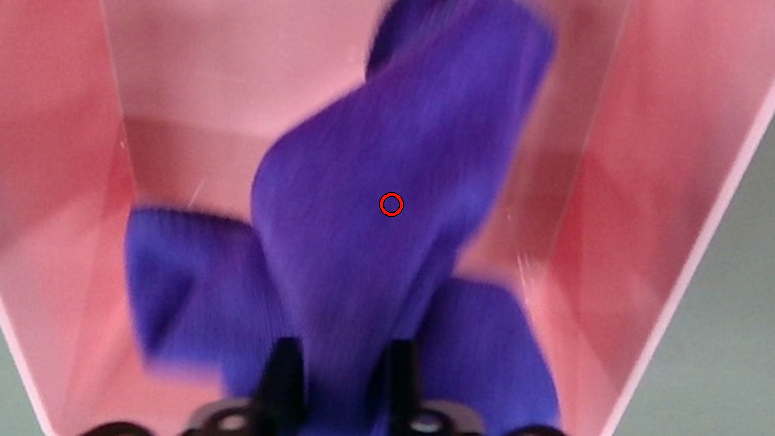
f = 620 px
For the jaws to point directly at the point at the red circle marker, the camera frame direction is up.
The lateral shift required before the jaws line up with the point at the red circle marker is 1.1 centimetres to the right.
